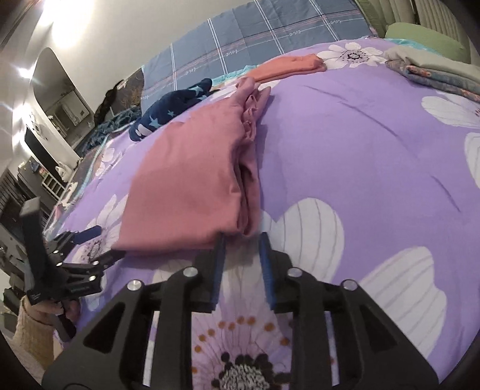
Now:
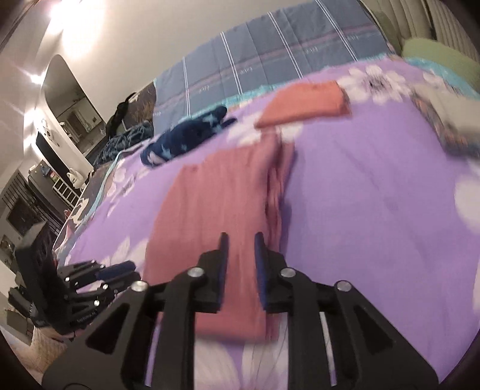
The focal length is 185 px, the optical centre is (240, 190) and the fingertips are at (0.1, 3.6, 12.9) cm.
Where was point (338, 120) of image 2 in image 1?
[311, 72]
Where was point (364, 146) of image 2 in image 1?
[333, 83]
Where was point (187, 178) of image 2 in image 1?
[172, 131]
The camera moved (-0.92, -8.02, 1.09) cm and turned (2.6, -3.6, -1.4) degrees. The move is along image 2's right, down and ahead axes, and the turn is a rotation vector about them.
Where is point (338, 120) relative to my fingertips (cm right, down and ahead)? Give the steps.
Match in image 1: (311, 72)
Lens distortion: too large to triangulate
Estimated depth ≈ 25.6 cm
Right of the camera ≈ 16.1 cm
Down from the camera ≈ -11.4 cm
From the fingertips = (right, down, depth) − fingertips = (16.1, -11.4, 25.6) − (0.1, 3.6, 12.9) = (16.0, -15.0, 12.7) cm
Between the fingers? no
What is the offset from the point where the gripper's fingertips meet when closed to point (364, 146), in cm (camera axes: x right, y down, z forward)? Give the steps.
Match in image 1: (333, 83)
Lens distortion: too large to triangulate
Estimated depth ≈ 18.8 cm
Right of the camera ≈ 15.5 cm
Down from the camera ≈ -5.6 cm
From the fingertips = (right, down, depth) − fingertips = (15.5, -5.6, 18.8) − (0.1, 3.6, 12.9) = (15.4, -9.2, 5.9) cm
Between the fingers? no
